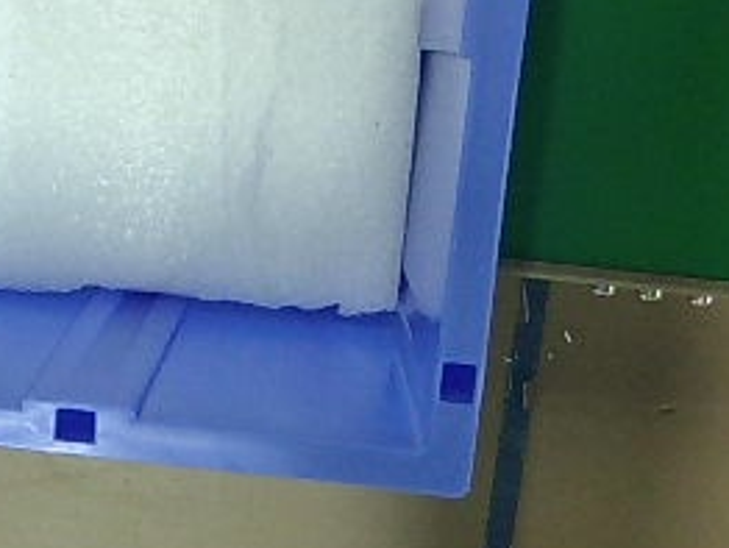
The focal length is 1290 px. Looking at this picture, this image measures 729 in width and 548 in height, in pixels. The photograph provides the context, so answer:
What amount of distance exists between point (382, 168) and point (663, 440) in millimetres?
146

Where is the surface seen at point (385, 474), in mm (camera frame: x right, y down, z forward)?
(5, 50, 327)

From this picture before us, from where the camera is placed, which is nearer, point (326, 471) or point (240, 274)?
point (326, 471)

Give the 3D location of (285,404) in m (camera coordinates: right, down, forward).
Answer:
(-0.022, 0.035, 0.351)

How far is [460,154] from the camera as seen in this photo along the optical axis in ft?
1.042

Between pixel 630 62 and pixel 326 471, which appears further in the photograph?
pixel 630 62

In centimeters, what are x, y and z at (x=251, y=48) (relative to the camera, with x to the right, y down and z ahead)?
(-3.6, -7.2, 40.9)

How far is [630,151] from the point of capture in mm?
381

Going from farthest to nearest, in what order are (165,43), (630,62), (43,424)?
(165,43), (630,62), (43,424)

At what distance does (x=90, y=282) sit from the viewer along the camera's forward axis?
42.2 cm

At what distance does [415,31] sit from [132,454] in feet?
0.550

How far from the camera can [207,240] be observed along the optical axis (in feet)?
1.380

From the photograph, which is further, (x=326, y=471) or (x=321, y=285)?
(x=321, y=285)

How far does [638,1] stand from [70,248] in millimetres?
191

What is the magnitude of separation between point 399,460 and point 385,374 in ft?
0.199

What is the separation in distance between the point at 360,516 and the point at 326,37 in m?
0.176

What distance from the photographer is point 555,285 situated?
46.1 cm

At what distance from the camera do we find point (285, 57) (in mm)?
410

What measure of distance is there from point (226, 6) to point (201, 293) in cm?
9.4

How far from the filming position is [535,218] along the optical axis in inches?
15.05

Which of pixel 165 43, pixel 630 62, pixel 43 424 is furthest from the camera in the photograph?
pixel 165 43

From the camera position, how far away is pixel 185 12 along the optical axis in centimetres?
40.6

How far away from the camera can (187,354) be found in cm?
37.9
